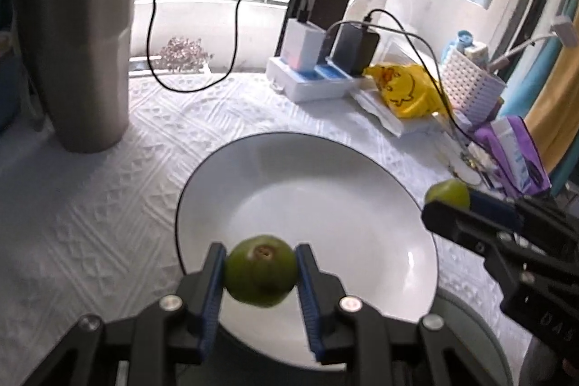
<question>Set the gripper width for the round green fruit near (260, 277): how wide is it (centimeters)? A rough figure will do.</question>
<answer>It's about 3 centimeters across.</answer>
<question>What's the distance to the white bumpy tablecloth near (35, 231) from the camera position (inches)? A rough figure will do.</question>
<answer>Roughly 6 inches.</answer>
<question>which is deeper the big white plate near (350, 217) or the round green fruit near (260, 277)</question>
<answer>That's the big white plate.</answer>
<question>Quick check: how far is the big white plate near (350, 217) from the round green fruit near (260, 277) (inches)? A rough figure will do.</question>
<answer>Looks like 5 inches.</answer>
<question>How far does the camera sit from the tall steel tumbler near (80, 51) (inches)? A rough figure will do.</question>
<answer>5 inches, roughly.</answer>
